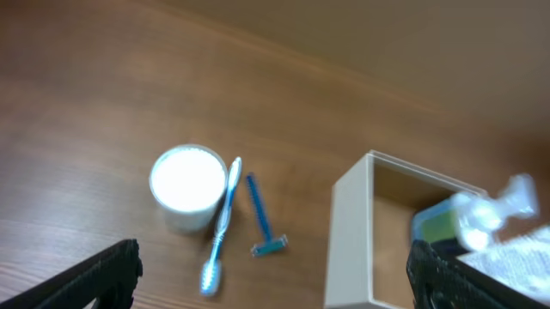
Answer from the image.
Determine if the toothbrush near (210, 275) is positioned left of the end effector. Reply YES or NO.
YES.
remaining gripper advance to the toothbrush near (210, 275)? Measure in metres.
Still 0.150 metres.
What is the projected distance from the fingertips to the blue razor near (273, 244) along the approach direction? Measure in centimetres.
About 21.0 centimetres, forward only.
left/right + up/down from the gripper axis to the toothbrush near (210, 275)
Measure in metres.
Go 0.073 metres to the left and 0.188 metres down.
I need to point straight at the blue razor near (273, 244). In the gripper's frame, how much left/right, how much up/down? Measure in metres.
Aligning the claw with the blue razor near (273, 244) in the end effector's frame takes 0.002 metres to the left and 0.198 metres down.
